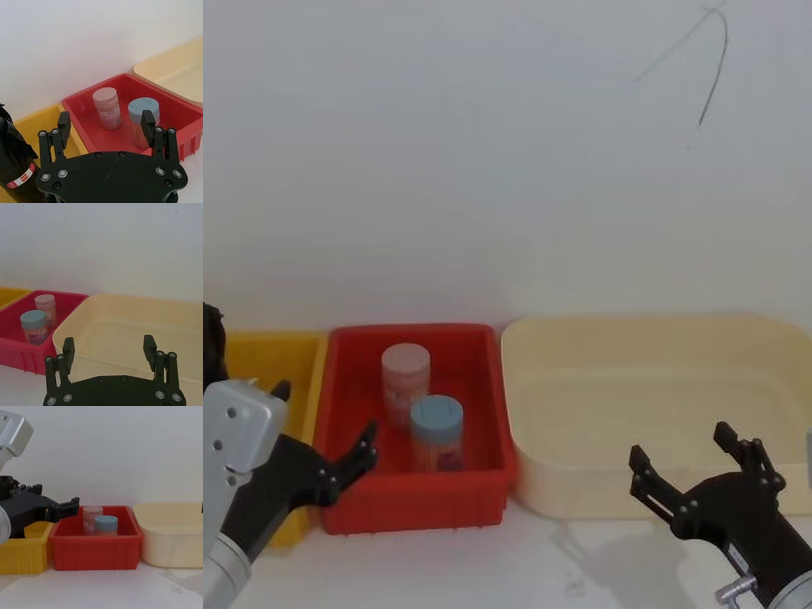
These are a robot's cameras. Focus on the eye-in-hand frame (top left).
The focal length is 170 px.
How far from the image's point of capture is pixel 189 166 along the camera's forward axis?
27.8 cm

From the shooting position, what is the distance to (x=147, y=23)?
1.439ft

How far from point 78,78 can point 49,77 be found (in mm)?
69

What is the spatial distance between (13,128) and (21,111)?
183 mm

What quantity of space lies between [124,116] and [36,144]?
0.217 metres

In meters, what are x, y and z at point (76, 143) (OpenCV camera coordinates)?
(-0.040, 0.067, 0.266)

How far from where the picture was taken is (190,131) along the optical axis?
0.246 meters

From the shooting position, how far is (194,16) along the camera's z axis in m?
0.507

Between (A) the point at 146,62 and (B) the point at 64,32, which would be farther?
(A) the point at 146,62

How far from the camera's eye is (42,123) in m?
0.379

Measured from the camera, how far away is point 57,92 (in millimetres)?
380

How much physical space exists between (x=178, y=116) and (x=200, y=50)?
37.2 centimetres

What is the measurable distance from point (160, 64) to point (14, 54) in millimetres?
389

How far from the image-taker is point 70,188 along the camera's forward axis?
9.5cm

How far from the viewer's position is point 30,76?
0.341 metres

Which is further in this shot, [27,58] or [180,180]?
[27,58]

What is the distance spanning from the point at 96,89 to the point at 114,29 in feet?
0.490

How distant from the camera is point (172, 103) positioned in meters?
0.311

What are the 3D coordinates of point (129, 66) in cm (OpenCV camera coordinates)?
(7.7, -9.5, 45.8)

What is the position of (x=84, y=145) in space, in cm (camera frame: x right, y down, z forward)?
(-2.7, 6.9, 26.0)

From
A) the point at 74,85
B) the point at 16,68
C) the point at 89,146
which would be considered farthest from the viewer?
the point at 74,85

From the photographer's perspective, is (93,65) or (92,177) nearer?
(92,177)

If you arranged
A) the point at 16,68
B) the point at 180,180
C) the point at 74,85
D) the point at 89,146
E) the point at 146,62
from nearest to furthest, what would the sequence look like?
the point at 180,180
the point at 89,146
the point at 16,68
the point at 74,85
the point at 146,62
